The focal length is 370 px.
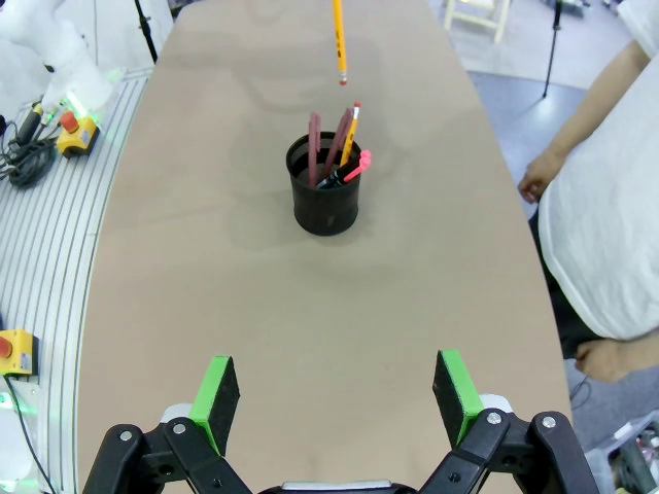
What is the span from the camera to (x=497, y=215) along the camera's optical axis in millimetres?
477

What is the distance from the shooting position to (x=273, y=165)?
1.680ft

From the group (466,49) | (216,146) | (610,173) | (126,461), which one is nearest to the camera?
(126,461)

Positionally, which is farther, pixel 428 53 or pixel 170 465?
pixel 428 53

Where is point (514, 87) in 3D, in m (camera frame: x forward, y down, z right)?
(2.004, -1.071, 1.168)

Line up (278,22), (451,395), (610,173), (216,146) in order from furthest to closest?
(278,22) → (216,146) → (610,173) → (451,395)

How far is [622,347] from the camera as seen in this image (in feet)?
1.503

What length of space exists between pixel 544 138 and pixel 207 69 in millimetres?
1913

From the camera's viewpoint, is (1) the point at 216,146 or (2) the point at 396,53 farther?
(2) the point at 396,53

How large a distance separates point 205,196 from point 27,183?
0.573 metres

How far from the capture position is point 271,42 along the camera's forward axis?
2.124 ft

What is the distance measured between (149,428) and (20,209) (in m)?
0.666

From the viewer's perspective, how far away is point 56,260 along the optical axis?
0.597 m

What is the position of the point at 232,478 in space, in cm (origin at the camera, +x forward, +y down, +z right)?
(7.7, 5.3, -2.3)

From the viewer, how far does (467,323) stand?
1.357ft

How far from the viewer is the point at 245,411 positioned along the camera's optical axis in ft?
1.225

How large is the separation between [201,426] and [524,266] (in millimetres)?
454

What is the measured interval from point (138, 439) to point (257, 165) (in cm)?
46.6

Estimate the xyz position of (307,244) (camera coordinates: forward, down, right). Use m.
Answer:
(0.459, -0.016, -0.027)

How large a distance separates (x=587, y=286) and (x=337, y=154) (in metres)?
0.430

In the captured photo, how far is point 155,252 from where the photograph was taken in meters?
0.455

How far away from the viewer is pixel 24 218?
2.100 ft

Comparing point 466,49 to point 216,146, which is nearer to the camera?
point 216,146
